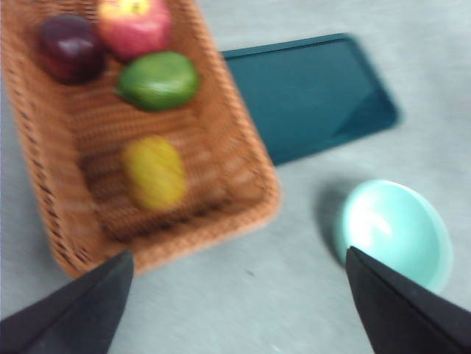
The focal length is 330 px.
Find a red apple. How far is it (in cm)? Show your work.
Position in the image: (134, 27)
Edge pixels: (99, 30), (169, 30)
Apparent size = 169 - 99 = 70 px
Physical size ≈ 6.7 cm
Depth = focal length * physical size / apparent size = 330 * 6.7 / 70 = 31.6 cm
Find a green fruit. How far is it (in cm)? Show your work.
Position in the image: (160, 80)
Edge pixels: (117, 90), (197, 74)
Apparent size = sqrt((197 - 117)^2 + (90 - 74)^2) = 82 px
Physical size ≈ 8.1 cm
Depth = focal length * physical size / apparent size = 330 * 8.1 / 82 = 32.6 cm
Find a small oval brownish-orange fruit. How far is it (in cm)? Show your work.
Position in the image: (153, 173)
Edge pixels: (145, 138), (165, 211)
Apparent size = sqrt((165 - 145)^2 + (211 - 138)^2) = 76 px
Physical size ≈ 6.8 cm
Depth = focal length * physical size / apparent size = 330 * 6.8 / 76 = 29.5 cm
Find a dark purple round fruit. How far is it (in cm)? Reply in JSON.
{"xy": [70, 48], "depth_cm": 30.6}
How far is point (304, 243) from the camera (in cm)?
37.4
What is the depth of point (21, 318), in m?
0.078
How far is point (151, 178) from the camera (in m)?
0.293
